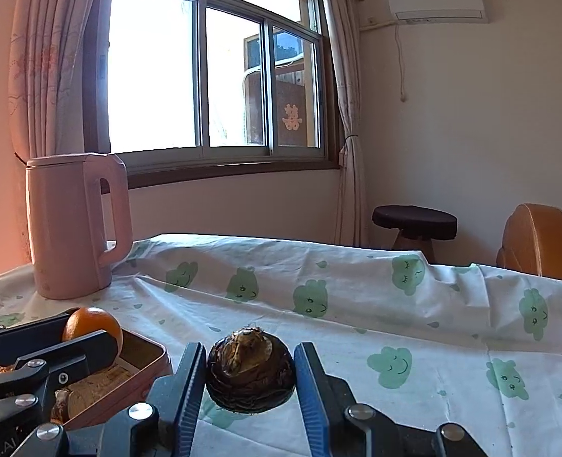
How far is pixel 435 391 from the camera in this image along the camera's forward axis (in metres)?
0.222

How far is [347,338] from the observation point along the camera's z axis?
0.310m

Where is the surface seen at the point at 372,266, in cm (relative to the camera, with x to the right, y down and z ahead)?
(11.3, 4.5, 37.5)

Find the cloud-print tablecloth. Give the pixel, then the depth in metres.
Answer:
(423, 327), 0.310 metres

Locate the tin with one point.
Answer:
(136, 373)

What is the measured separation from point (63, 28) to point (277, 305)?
1153 millimetres

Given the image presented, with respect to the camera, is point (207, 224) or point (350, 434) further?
point (207, 224)

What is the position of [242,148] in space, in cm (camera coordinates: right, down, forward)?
(-20.5, -45.0, 171.4)

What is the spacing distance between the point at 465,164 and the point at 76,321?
2.494 m

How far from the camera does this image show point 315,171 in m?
2.169

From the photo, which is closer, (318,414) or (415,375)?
(318,414)

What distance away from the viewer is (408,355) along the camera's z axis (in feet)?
0.912

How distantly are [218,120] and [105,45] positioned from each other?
0.742 meters

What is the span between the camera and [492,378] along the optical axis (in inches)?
8.88

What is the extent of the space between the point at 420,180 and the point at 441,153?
28.2 cm

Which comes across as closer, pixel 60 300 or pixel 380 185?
pixel 60 300

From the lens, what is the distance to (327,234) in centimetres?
238.1

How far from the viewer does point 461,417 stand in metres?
0.186

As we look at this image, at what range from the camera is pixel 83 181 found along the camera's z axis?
38.0cm
